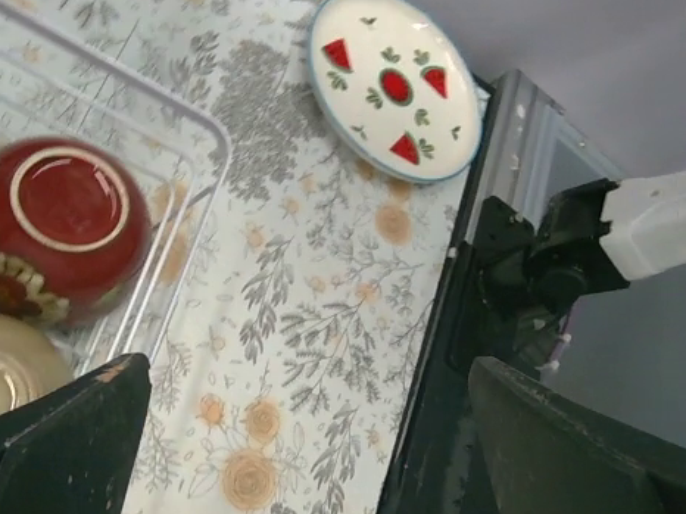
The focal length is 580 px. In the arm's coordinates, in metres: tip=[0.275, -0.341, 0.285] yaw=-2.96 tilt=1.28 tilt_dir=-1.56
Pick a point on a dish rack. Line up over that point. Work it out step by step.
Dish rack: pixel (171, 161)
Spot straight below the gripper: (111, 453)
Offset right in the image ~ 0.016 m
Offset up in the image ~ 0.213 m
Image right, in the arm's axes = (cos(yaw), sin(yaw)) = (cos(-2.96), sin(-2.96)) = (-0.984, -0.181)
Image up, in the arm's axes = (-sin(yaw), cos(yaw)) = (0.181, -0.984)
Move = offset right * image right + offset up * image up = 0.016 * (-0.984, -0.181) + 0.213 * (0.181, -0.984) = (0.023, -0.212) m
New position = tip + move = (0.275, -0.341) + (0.023, -0.212) = (0.298, -0.553) m
Length of the move = sqrt(0.023**2 + (-0.212)**2) = 0.213 m
Already lined up (within 0.02 m)? 0.213 >= 0.02, so no
